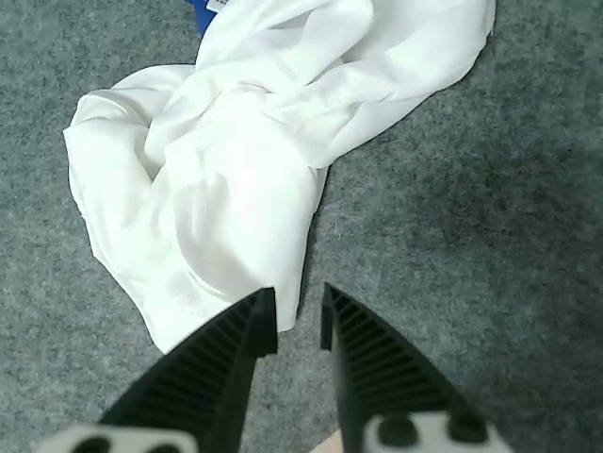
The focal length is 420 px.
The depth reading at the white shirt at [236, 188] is twenty-one centimetres.
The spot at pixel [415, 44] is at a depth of twenty centimetres.
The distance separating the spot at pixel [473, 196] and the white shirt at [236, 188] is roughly twelve centimetres.
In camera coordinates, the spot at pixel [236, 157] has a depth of twenty-one centimetres.
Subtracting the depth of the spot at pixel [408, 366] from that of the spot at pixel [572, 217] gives twelve centimetres.
